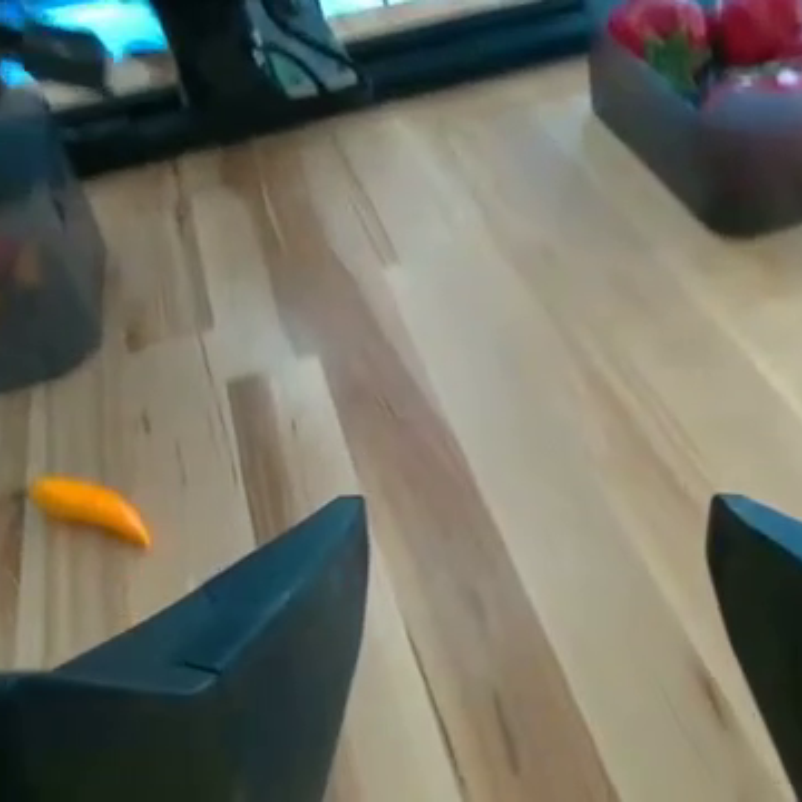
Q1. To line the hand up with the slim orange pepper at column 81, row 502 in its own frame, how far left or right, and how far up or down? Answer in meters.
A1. 0.168 meters to the left, 0.079 meters down.

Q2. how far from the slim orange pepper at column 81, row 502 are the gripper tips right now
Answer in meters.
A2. 0.240 meters.

